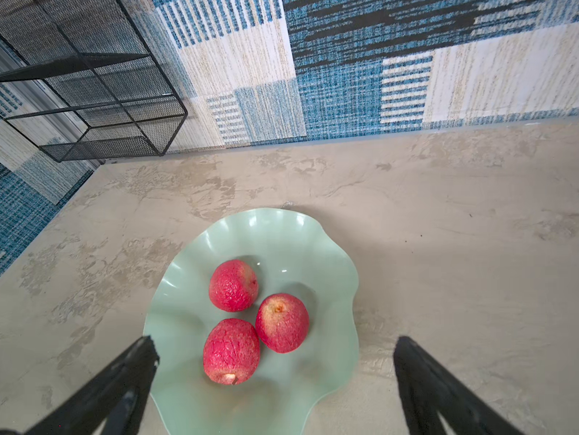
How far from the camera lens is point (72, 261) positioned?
44.3cm

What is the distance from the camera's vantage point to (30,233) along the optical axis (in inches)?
22.44

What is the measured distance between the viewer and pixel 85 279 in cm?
40.7

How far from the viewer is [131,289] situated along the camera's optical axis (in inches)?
14.60

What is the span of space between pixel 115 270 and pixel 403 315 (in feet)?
1.444

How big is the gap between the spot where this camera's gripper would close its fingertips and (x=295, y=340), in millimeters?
163

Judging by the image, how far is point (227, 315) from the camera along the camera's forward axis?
0.303 m

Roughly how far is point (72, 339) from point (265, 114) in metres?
0.482

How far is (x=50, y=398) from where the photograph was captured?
296 mm

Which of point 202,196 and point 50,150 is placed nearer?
point 202,196

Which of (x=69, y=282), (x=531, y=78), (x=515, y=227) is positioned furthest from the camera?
(x=69, y=282)

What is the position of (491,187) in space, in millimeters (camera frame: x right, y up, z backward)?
(261, 36, -333)

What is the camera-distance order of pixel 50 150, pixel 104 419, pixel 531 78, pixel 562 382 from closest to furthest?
pixel 104 419
pixel 562 382
pixel 531 78
pixel 50 150

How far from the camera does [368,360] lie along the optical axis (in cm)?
24.9

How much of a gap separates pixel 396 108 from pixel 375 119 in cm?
3.8

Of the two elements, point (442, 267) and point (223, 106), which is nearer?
point (442, 267)

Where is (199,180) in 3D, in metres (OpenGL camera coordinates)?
(-0.189, 0.072, -0.500)

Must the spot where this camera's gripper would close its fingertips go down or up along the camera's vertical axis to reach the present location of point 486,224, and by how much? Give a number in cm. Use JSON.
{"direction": "up", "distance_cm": 4.2}

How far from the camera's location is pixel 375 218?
0.346 metres

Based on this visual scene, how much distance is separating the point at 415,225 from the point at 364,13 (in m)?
0.290

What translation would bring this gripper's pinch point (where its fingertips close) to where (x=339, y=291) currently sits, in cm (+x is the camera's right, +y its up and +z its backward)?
(5.5, -2.0, -15.2)

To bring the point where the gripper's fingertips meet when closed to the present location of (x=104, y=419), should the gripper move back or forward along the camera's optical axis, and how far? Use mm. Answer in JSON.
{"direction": "back", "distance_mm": 28}

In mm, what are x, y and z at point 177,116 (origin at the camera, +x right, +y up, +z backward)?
(-246, 207, -516)

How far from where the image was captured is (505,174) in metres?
0.341

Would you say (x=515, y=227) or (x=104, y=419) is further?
(x=515, y=227)

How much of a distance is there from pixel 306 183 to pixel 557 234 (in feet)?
0.994

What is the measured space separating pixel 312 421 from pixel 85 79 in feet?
2.372
